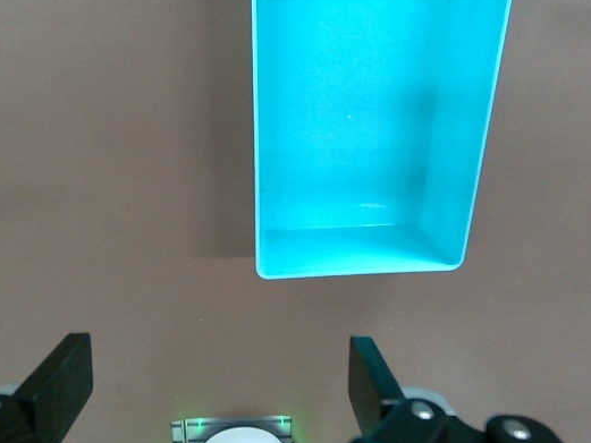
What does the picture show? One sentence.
An empty bright blue rectangular container sits on a plain brownish-grey surface, with black gripper parts visible along the bottom edge.
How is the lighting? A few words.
Fairly even, with soft shadows
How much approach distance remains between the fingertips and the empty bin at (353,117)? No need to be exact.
39 cm.
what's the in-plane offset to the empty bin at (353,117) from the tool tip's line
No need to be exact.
Right by 14 cm / up by 10 cm.
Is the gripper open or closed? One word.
Open
